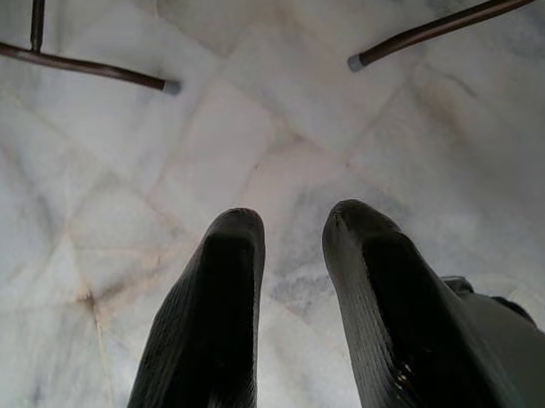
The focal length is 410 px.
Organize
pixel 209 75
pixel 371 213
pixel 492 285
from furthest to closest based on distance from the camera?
pixel 209 75, pixel 492 285, pixel 371 213

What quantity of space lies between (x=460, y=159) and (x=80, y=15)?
782 mm

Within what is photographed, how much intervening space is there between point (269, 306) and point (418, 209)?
0.292 meters

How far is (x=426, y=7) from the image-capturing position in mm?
675

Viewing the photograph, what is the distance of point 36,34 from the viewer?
69.0cm

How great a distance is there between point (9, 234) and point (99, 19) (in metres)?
0.476

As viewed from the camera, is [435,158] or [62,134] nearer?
[435,158]

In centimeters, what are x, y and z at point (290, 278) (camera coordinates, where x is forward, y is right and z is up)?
(69.5, 3.0, -12.4)

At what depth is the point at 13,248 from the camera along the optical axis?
833 millimetres

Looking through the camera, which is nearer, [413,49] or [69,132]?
[413,49]

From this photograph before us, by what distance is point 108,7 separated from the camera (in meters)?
0.823

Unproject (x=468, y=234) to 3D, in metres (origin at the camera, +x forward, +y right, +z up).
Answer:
(0.640, 0.301, -0.047)

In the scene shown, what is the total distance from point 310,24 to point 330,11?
0.041 meters

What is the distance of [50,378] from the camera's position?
800mm

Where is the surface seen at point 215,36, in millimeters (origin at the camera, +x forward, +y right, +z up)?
(772, -108, 318)

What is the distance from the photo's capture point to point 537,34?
636mm

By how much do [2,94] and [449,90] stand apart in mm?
877

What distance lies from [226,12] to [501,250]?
63.2cm

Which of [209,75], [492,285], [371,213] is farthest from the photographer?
[209,75]

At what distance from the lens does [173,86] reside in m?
0.772

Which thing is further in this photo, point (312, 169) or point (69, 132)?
point (69, 132)

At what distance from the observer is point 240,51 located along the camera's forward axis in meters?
0.753

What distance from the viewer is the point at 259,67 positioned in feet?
2.417
